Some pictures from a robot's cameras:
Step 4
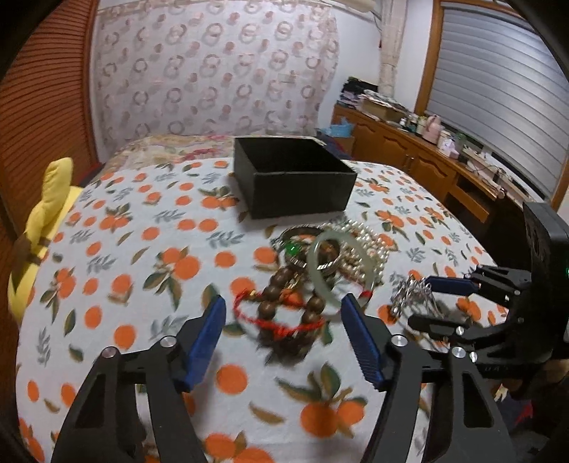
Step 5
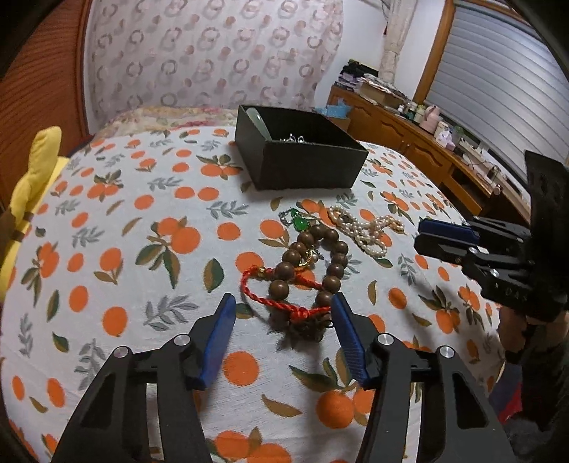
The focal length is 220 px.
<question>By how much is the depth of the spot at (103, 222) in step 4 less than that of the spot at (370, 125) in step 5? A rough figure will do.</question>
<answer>1331 millimetres</answer>
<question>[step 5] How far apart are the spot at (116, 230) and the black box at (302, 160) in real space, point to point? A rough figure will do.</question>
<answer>~187 millimetres</answer>
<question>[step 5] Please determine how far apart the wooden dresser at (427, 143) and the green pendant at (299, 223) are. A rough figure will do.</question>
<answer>~1470 millimetres</answer>
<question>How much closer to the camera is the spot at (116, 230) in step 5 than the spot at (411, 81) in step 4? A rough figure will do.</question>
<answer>1243 millimetres</answer>
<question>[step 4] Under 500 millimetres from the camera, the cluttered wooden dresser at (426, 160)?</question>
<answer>Nope</answer>
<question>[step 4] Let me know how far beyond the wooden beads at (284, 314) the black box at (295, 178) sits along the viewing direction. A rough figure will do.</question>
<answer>~55 millimetres</answer>
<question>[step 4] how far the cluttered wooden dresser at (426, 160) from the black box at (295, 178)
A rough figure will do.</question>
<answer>~1439 millimetres</answer>
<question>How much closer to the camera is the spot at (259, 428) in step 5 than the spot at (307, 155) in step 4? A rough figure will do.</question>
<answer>245 millimetres</answer>
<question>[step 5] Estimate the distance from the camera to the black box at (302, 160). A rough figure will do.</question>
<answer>~207 millimetres</answer>
